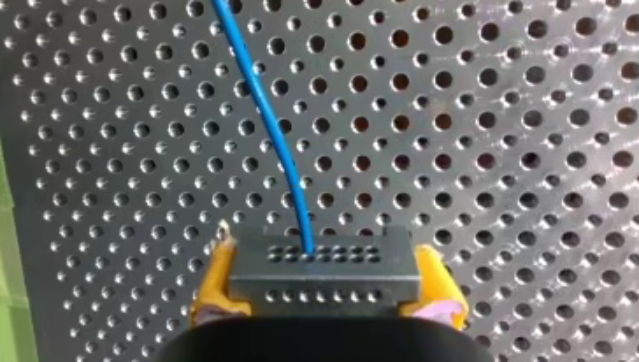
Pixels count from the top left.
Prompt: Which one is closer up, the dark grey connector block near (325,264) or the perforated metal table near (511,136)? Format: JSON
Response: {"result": "dark grey connector block"}

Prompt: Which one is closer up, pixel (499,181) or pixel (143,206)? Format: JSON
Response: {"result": "pixel (499,181)"}

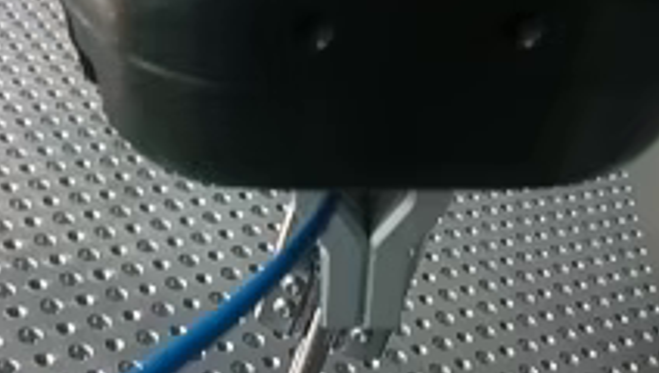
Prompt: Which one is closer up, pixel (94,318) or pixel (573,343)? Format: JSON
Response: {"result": "pixel (94,318)"}

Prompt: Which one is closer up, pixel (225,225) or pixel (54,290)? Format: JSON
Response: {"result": "pixel (54,290)"}

